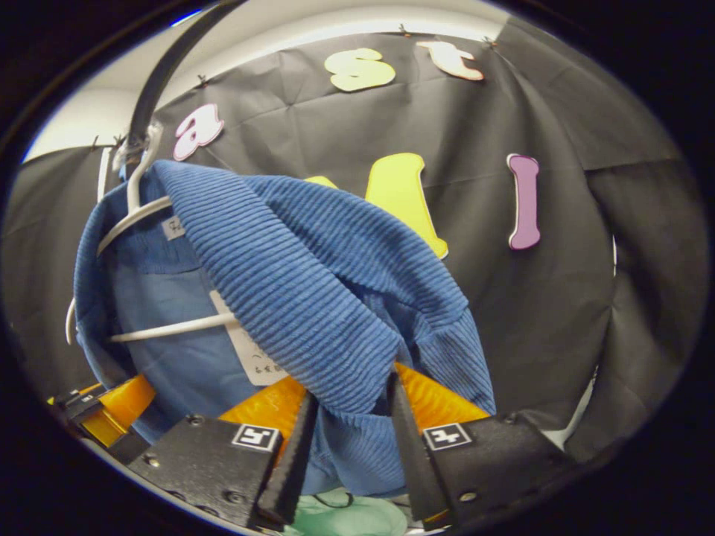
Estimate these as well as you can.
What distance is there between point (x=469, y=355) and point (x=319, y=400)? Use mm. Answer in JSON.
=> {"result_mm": 94}
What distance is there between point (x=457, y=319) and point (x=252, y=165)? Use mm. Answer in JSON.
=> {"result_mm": 598}
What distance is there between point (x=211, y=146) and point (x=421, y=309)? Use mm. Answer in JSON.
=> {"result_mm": 726}
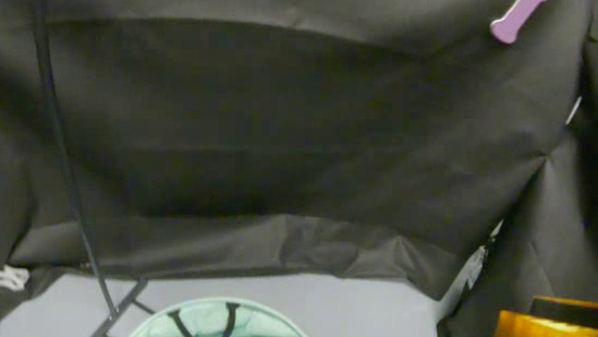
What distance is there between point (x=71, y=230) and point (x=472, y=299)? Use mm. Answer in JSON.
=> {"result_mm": 1168}
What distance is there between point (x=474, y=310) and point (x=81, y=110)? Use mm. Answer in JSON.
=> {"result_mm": 1143}
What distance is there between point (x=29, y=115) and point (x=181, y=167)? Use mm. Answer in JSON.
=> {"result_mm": 349}
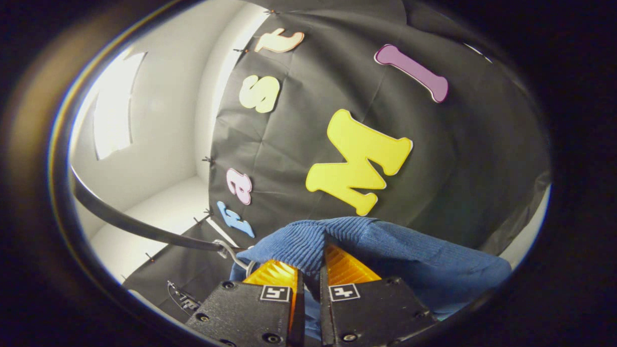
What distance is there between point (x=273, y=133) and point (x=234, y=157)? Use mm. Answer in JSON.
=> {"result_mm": 307}
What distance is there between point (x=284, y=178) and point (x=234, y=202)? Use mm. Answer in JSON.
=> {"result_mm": 459}
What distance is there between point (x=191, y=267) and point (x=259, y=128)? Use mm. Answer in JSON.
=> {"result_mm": 1217}
